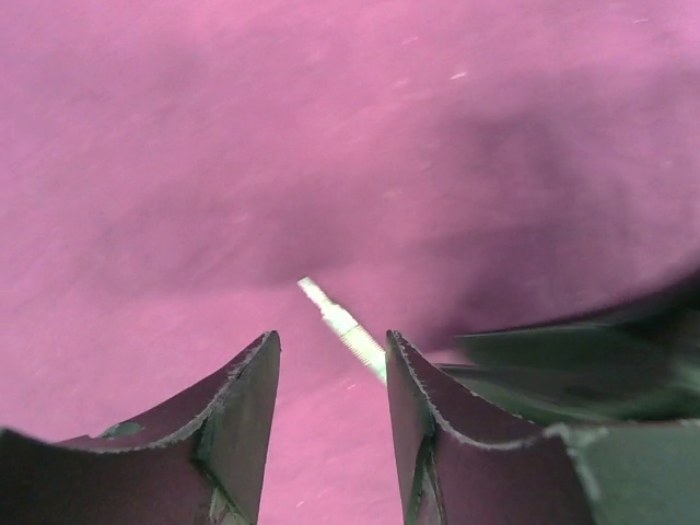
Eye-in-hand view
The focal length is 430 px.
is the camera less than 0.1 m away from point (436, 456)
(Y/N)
Y
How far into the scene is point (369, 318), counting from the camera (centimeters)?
Depth: 19.8 cm.
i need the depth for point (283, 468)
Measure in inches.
I'd estimate 9.0 in.
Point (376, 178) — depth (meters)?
Roughly 0.173 m from the viewpoint.
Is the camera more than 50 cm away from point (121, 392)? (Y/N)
N
